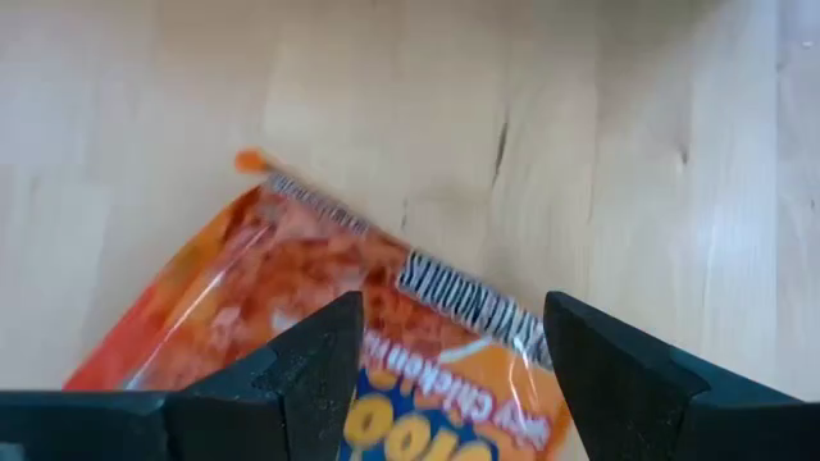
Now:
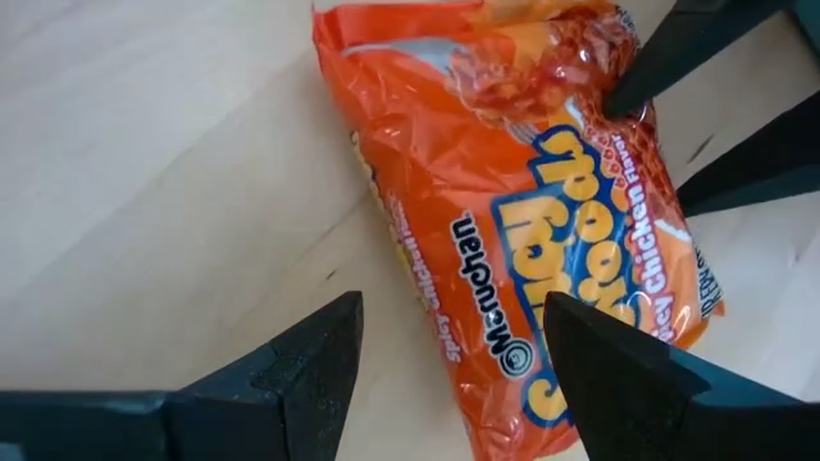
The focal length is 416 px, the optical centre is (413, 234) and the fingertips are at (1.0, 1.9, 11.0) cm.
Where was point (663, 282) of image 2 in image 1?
[488, 398]
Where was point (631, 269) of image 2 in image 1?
[445, 419]
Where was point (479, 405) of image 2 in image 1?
out of view
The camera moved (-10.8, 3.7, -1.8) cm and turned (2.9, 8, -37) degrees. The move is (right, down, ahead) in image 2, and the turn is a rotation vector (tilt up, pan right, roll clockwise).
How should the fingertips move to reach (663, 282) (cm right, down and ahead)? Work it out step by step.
In image 1: (488, 398)
Lens distortion: small
Corrected for the turn = (488, 398) rotated by (-2.9, -8, 37) degrees = (311, 416)
Shift in x = 311 - 663 = -352 px
Pixels from centre = 311 - 413 = -102 px
Depth = (focal length · move right - pixels from centre · move ahead) / shift = (416 · (-10.8) - (-102) · (-1.8)) / (-352) = (-4492.8 - 183.6) / (-352) = -4676.4 / (-352) = 13.3 cm
Right of the camera = (x - centre x) · depth / focal length = (663 - 413) · 13.3 / 416 = 8.0 cm
Down from the camera = (y - centre y) · depth / focal length = (282 - 234) · 13.3 / 416 = 1.5 cm
From the fingertips = (right, down, depth) - fingertips = (8.0, 1.5, 13.3) - (1.0, 1.9, 11.0) = (7.0, -0.4, 2.3) cm
Between the fingers? no
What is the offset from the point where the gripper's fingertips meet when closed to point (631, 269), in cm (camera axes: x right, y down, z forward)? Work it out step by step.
In image 1: (445, 419)
Lens distortion: small
Corrected for the turn = (445, 419) rotated by (-2.9, -8, 37) degrees = (261, 410)
Shift in x = 261 - 631 = -370 px
Pixels from centre = 261 - 413 = -152 px
Depth = (focal length · move right - pixels from centre · move ahead) / shift = (416 · (-10.8) - (-152) · (-1.8)) / (-370) = (-4492.8 - 273.6) / (-370) = -4766.4 / (-370) = 12.9 cm
Right of the camera = (x - centre x) · depth / focal length = (631 - 413) · 12.9 / 416 = 6.8 cm
Down from the camera = (y - centre y) · depth / focal length = (269 - 234) · 12.9 / 416 = 1.1 cm
From the fingertips = (right, down, depth) - fingertips = (6.8, 1.1, 12.9) - (1.0, 1.9, 11.0) = (5.8, -0.8, 1.9) cm
Between the fingers? no
